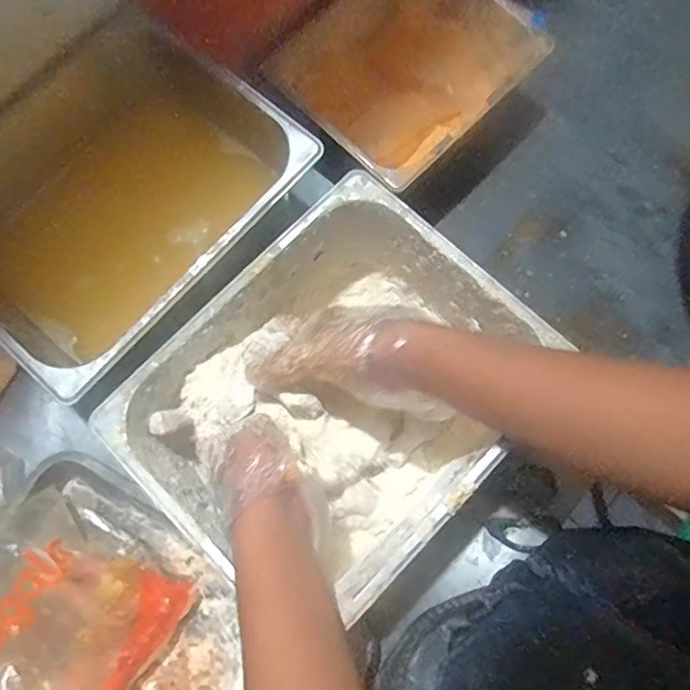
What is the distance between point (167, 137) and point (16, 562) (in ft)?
1.443

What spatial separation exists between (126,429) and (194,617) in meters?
0.226

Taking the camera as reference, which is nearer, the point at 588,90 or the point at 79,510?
the point at 79,510

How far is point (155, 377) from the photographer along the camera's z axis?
0.491 meters

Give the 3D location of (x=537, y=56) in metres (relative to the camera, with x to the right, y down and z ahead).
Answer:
(0.284, -0.426, 0.860)

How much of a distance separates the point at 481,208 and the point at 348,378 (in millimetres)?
563

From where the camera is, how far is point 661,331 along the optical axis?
87.8 centimetres

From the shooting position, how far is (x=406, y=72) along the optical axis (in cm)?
91.8

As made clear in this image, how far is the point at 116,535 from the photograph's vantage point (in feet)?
1.966

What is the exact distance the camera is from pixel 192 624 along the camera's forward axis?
1.876 ft

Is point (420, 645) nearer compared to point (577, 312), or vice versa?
point (420, 645)

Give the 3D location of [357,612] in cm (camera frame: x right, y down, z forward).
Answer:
(0.9, 20.2, 43.4)

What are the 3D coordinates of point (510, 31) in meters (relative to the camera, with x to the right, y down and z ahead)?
(0.245, -0.462, 0.862)

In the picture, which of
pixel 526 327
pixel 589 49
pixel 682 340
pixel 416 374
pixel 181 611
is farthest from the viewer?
pixel 589 49

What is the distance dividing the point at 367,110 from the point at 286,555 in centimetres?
75.5

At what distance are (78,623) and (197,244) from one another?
388 mm

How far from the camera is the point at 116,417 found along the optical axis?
47.5cm

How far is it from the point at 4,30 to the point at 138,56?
11.6 cm

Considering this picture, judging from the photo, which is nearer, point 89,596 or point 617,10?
point 89,596

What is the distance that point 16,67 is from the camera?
1.713 feet

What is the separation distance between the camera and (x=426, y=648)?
0.455m

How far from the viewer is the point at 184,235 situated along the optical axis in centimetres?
63.0

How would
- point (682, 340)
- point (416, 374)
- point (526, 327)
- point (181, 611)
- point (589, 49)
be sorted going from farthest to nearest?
point (589, 49)
point (682, 340)
point (181, 611)
point (526, 327)
point (416, 374)
